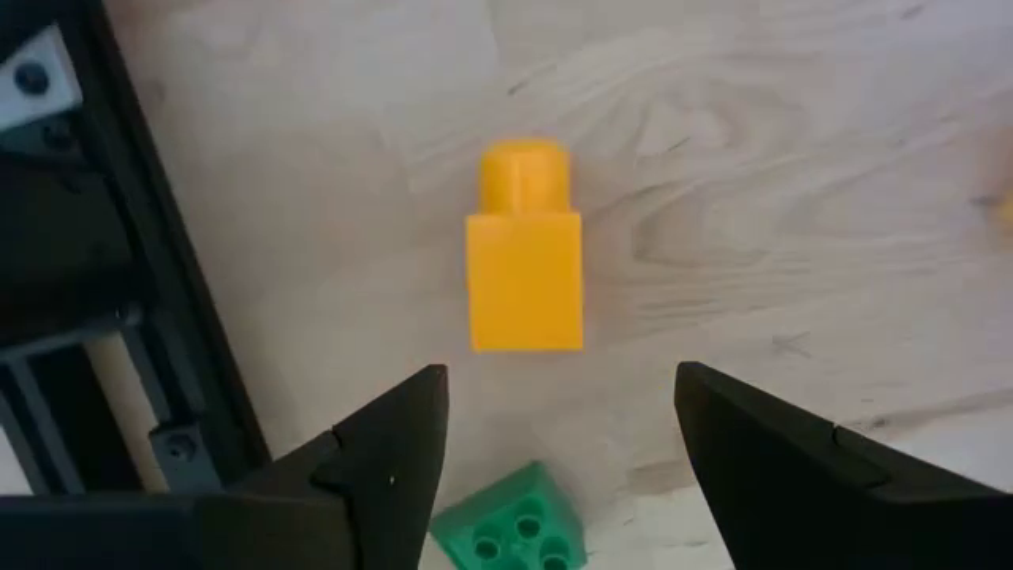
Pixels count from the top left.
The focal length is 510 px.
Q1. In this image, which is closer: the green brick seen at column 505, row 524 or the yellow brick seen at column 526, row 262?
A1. the yellow brick

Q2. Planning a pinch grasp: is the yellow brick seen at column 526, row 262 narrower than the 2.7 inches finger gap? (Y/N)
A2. Y

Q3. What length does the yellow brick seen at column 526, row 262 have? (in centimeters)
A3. 6.2 centimeters

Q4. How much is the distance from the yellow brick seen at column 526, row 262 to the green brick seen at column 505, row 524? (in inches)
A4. 3.7 inches

